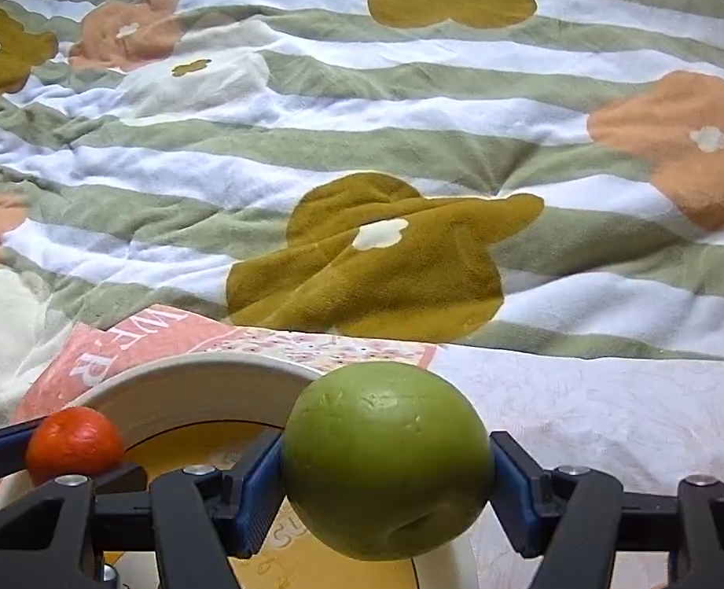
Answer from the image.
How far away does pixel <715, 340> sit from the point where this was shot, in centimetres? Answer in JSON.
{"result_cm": 46.8}
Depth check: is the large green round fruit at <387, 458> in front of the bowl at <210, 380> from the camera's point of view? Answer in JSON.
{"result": true}
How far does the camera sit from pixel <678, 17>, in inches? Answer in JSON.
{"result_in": 30.2}
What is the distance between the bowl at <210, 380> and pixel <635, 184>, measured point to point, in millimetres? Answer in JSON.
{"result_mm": 497}
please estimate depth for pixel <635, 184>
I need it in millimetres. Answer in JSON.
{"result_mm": 559}
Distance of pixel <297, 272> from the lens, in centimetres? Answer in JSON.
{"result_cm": 56.4}
